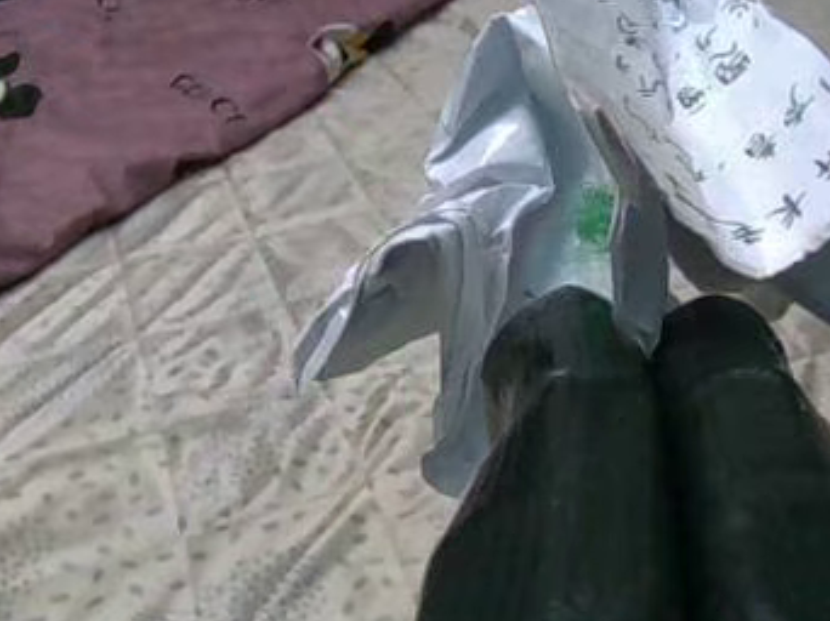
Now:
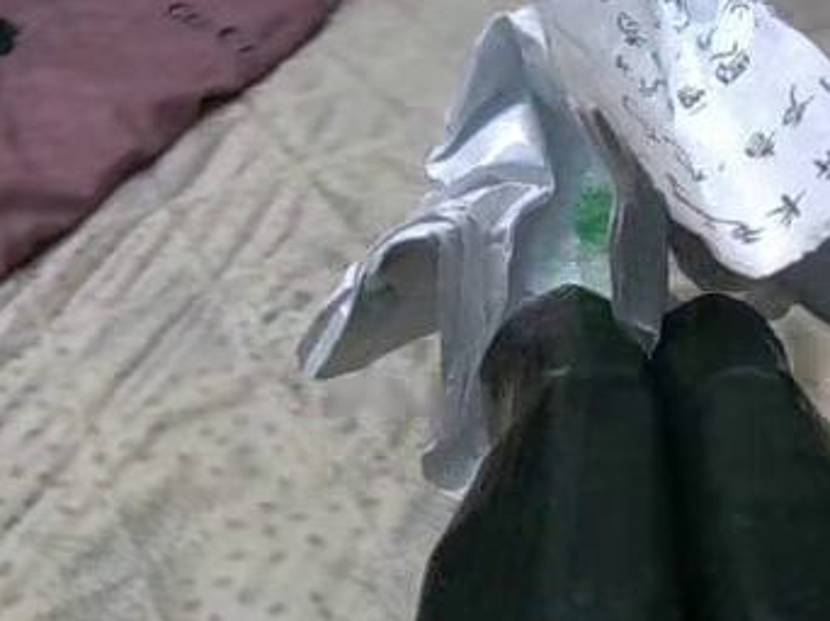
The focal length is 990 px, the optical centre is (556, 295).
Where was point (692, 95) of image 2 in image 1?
moved
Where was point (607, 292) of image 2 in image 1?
moved
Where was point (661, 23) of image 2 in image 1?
moved
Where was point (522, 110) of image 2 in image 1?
moved
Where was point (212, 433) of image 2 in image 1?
[81, 477]
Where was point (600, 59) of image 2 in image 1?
moved
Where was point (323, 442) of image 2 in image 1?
[179, 495]
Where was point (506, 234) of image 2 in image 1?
moved
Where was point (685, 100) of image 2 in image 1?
moved
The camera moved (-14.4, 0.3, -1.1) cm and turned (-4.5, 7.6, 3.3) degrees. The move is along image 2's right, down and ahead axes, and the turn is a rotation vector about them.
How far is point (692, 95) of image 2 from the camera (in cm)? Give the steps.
Same point in image 1: it moved, so can't triangulate
Depth by eye ≈ 11.7 cm
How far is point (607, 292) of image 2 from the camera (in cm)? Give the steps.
Same point in image 1: it moved, so can't triangulate
Depth by eye ≈ 10.8 cm
